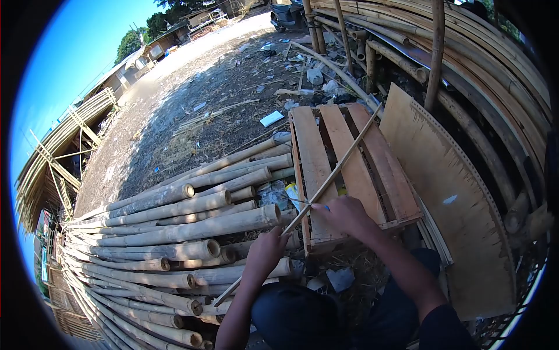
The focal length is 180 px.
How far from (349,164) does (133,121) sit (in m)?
5.097

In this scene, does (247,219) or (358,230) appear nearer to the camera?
(358,230)

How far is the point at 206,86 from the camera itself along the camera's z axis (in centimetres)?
253.8

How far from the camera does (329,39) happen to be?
2122 millimetres

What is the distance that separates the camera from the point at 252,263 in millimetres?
336

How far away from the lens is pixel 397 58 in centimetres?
70.2

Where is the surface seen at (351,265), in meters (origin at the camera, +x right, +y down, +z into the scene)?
(0.277, 0.391, 0.642)

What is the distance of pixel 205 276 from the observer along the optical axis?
0.598 m

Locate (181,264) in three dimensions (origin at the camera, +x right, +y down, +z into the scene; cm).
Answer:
(-56.8, 50.1, 75.1)

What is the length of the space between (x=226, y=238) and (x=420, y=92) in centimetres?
172.7

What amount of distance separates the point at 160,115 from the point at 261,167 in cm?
284.8

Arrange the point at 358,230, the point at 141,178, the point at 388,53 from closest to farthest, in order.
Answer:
the point at 358,230 → the point at 388,53 → the point at 141,178

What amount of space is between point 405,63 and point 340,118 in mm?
541

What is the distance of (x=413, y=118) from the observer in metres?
0.657

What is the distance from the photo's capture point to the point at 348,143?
608mm

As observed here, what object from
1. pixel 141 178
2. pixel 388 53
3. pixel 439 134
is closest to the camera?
pixel 439 134

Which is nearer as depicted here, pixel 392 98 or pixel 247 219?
pixel 247 219

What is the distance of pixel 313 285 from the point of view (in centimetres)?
63.1

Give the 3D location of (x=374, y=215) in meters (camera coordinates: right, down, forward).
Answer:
(0.244, 0.119, 0.440)

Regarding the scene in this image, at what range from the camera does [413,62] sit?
0.613 metres

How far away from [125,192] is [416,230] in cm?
290.9

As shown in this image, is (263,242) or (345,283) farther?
(345,283)

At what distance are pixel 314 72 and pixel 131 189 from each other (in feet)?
8.258
